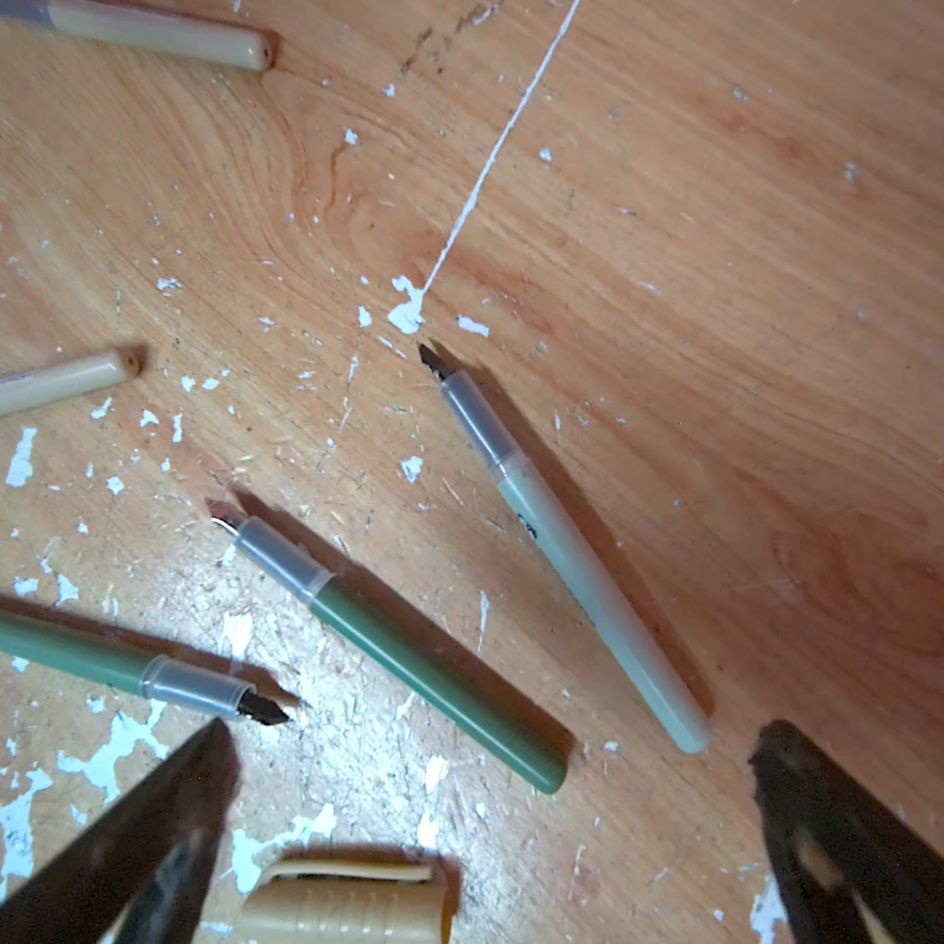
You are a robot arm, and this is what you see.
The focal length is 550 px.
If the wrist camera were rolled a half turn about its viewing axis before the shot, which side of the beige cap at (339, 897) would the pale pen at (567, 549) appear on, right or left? left
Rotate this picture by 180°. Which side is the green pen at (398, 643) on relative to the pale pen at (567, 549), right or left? right
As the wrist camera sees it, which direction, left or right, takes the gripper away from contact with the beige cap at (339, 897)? right
